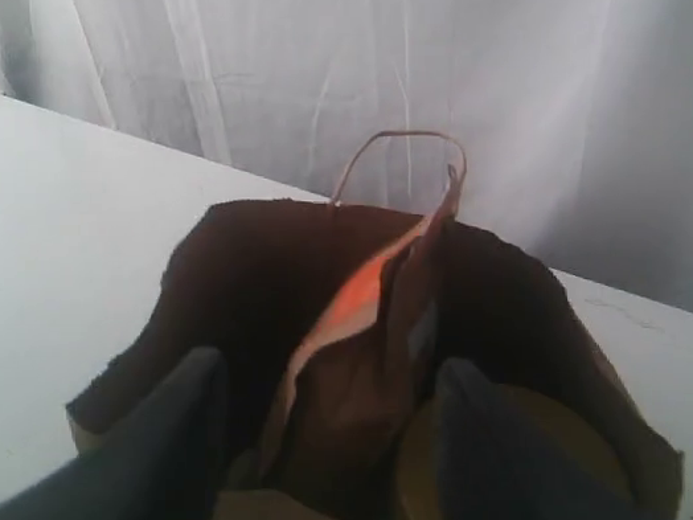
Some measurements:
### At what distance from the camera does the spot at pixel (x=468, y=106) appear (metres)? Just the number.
0.729

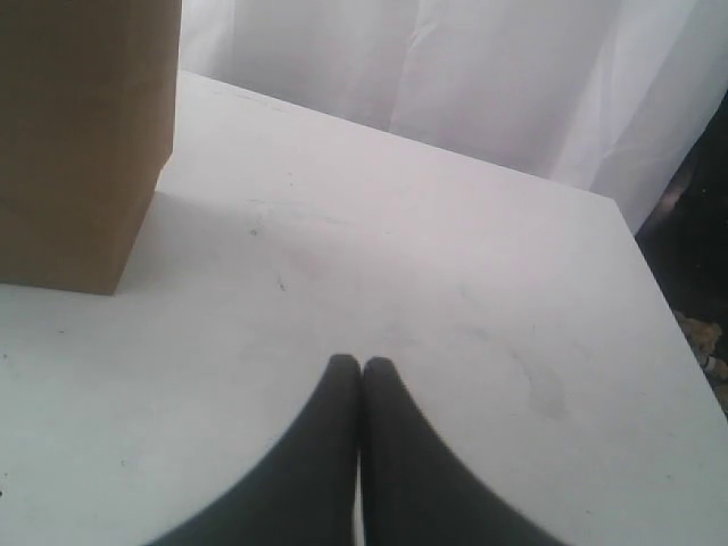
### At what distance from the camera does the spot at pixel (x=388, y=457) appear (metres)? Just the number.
0.079

